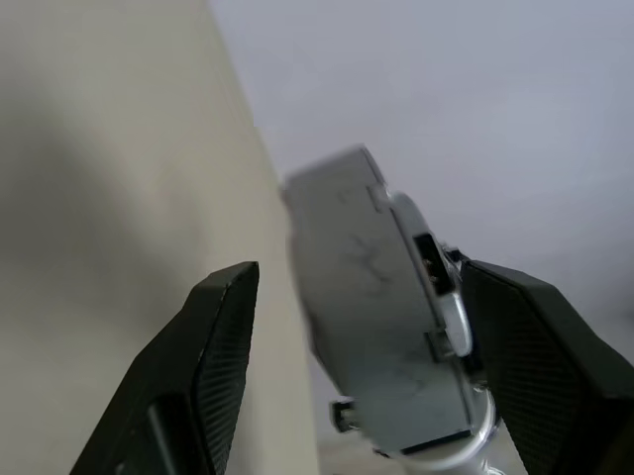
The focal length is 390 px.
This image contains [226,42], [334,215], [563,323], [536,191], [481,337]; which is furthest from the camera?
[536,191]

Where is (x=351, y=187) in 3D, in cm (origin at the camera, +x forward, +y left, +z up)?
(11.8, -1.0, 1.6)

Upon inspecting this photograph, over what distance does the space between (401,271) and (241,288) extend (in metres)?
0.040

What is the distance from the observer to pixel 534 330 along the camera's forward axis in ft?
0.228

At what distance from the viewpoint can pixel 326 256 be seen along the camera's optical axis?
0.104 m

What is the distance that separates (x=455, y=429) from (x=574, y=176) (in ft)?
2.862

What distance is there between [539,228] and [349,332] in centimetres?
88.7

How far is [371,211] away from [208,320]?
58 millimetres

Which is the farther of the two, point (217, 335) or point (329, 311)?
point (329, 311)

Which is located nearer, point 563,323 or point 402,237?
point 563,323

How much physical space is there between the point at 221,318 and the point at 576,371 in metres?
0.059

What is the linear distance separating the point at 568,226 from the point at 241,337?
3.114 ft

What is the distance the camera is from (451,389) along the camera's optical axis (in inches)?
3.93

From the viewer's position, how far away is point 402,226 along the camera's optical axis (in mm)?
105

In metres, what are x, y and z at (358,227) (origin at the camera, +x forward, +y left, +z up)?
(0.107, -0.011, 0.003)

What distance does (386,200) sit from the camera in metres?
0.111

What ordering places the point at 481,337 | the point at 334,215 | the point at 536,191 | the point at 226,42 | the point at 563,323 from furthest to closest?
the point at 536,191 → the point at 226,42 → the point at 334,215 → the point at 481,337 → the point at 563,323

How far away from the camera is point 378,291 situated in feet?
0.319

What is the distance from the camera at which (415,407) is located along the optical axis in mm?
102

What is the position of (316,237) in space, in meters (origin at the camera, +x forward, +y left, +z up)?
(0.109, 0.000, 0.000)

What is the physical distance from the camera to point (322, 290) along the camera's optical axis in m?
0.100

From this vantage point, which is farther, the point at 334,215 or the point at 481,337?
the point at 334,215

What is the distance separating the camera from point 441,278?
10.3cm
